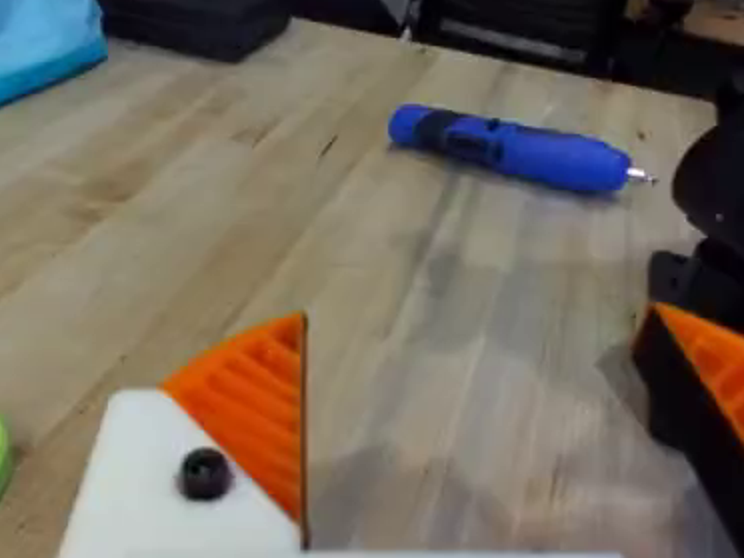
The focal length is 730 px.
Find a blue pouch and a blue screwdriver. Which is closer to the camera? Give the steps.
Blue pouch: pixel (5, 37), depth ≈ 66.4 cm
Blue screwdriver: pixel (573, 163), depth ≈ 59.5 cm
Compare the depths: 59.5 < 66.4
Answer: blue screwdriver
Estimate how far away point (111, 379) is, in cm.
40.2
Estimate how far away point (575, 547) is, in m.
0.338
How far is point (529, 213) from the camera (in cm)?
58.8
